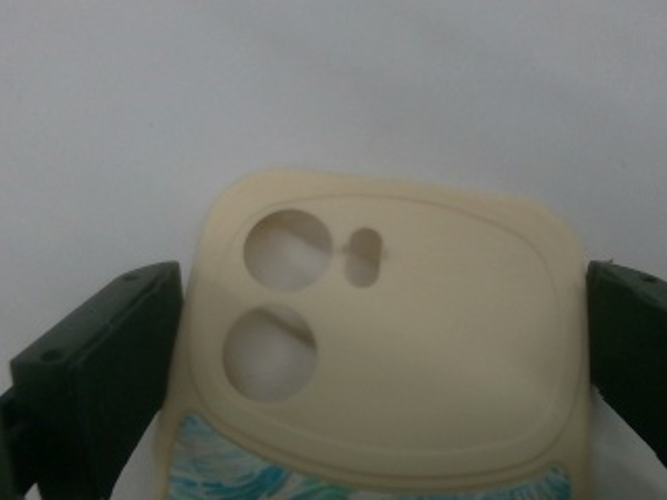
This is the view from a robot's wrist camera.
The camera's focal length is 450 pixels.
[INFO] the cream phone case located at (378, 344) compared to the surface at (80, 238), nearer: cream phone case located at (378, 344)
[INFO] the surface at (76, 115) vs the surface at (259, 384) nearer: surface at (259, 384)
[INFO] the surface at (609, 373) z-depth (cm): 7.7
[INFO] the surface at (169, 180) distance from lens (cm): 11.2
